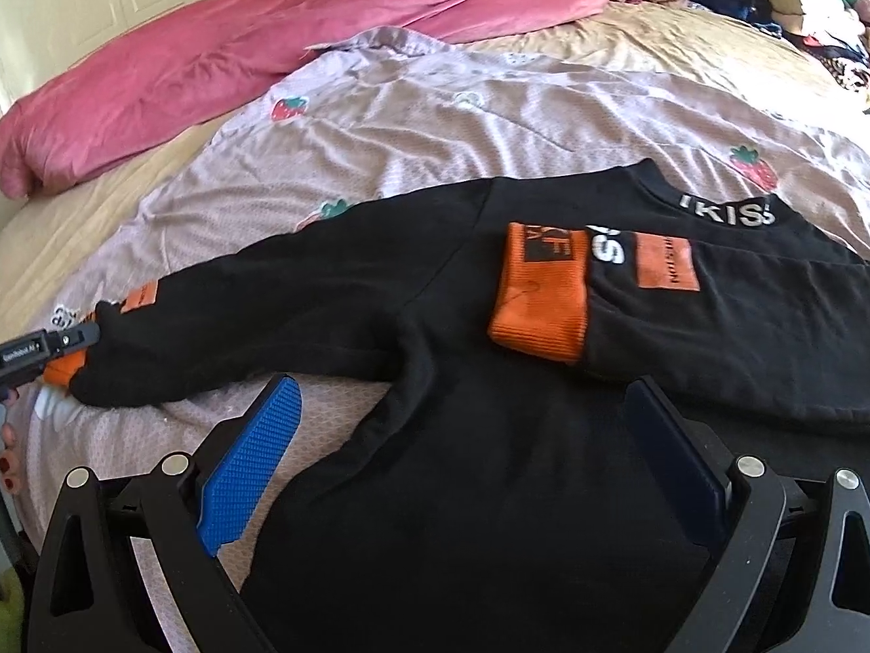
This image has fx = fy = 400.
which is deeper the black sweatshirt seen at column 490, row 526 or the pink duvet seen at column 202, row 60
Answer in a sentence.
It would be the pink duvet.
What's the z-distance of the orange cuff seen at column 540, row 306 from the camera? Tell me briefly.
21.5 centimeters, roughly.
Any idea how wide the orange cuff seen at column 540, row 306 is? Tell me briefly.
Maybe 5.0 centimeters.
